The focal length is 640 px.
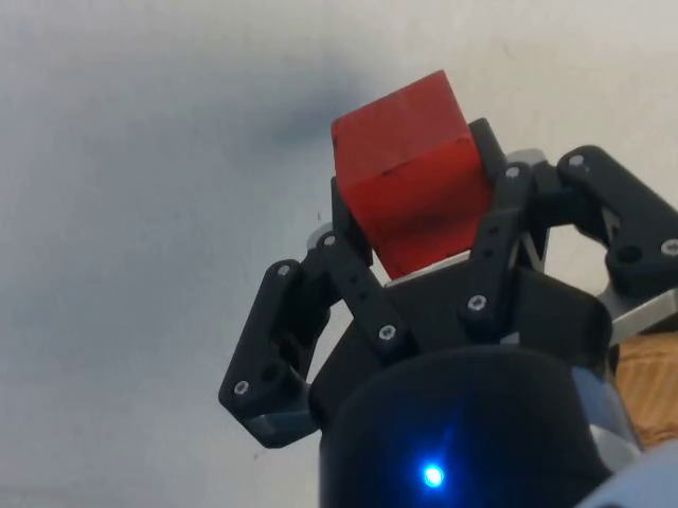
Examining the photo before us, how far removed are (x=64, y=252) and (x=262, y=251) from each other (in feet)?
0.37

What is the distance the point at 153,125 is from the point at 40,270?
12.4 cm

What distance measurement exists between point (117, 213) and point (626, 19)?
0.28 m

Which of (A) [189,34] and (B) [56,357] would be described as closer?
(A) [189,34]

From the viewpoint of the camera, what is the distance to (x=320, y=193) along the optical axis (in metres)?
0.37

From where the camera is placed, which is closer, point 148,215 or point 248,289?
point 148,215

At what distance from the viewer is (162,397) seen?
471 mm

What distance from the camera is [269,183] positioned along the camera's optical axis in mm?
359

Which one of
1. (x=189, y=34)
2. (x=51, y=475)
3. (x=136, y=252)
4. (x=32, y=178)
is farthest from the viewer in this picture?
(x=51, y=475)

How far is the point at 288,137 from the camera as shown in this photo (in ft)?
1.12

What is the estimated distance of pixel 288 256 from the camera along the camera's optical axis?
0.40 meters

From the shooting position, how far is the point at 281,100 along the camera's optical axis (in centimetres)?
32.7

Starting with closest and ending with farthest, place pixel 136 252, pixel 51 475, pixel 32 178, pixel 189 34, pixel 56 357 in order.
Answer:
pixel 189 34
pixel 32 178
pixel 136 252
pixel 56 357
pixel 51 475

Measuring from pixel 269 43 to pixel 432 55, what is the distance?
0.08m

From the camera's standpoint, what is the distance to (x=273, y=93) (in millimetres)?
324

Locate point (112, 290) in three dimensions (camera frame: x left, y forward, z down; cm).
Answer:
(14.1, 40.0, 1.5)

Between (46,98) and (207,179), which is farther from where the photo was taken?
(207,179)

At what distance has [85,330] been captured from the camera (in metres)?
0.42

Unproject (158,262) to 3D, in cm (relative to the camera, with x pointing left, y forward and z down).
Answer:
(11.0, 38.9, -0.1)

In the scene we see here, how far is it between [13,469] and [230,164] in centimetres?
33.4

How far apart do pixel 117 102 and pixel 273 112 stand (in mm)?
77

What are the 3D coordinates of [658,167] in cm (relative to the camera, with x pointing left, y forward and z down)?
(-18.5, 37.9, -5.7)

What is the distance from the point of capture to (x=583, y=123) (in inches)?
13.93
